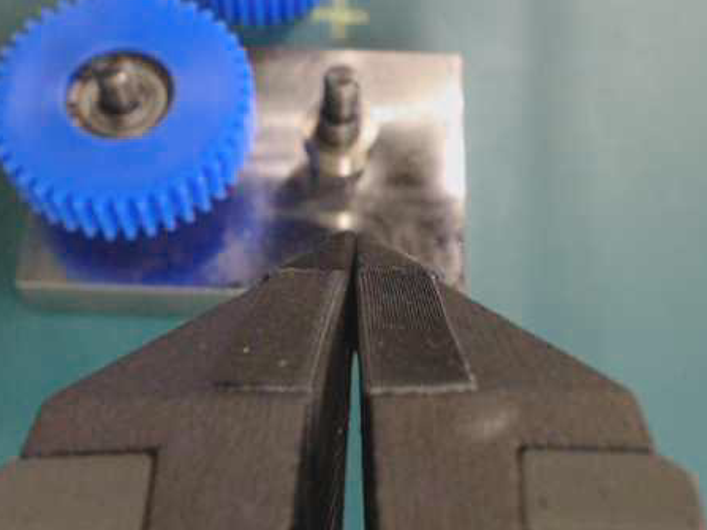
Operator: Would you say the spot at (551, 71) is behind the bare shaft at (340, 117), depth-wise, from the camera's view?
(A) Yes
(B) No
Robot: A
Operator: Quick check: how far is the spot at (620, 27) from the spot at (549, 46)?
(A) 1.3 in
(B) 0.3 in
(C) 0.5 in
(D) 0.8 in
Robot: A
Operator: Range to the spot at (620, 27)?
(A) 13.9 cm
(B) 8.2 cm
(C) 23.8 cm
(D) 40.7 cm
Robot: D
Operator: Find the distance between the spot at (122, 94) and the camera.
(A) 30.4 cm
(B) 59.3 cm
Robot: A
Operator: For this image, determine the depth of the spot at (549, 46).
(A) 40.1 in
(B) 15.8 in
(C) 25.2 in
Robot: B
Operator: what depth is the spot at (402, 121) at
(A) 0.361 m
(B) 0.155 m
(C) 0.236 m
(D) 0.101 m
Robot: A
